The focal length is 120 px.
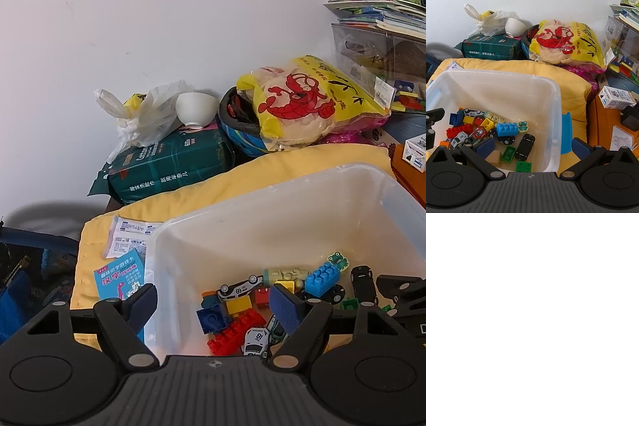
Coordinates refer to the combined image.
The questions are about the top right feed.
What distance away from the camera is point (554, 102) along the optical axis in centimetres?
18.6

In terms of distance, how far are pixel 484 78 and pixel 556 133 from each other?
0.176 meters

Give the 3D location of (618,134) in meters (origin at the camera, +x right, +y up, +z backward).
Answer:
(0.196, -0.061, -0.224)

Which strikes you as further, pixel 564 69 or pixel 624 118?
pixel 564 69

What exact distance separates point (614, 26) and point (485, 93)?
44.4 cm

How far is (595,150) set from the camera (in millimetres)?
79

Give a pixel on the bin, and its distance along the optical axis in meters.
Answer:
(556, 105), 0.182 meters

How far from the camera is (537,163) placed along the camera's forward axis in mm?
243

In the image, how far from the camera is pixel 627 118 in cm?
22.4

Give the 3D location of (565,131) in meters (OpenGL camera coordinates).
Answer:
(0.053, -0.041, -0.187)

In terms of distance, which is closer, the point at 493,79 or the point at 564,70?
the point at 493,79

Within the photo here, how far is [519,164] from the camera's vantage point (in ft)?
0.763

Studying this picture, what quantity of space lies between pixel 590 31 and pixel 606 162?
47.0cm

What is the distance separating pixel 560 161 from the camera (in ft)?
0.864

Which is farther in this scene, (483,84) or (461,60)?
(461,60)

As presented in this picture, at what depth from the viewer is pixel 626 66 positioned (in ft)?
0.950

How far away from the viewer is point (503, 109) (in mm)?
289

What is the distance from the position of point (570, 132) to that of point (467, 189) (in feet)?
0.563
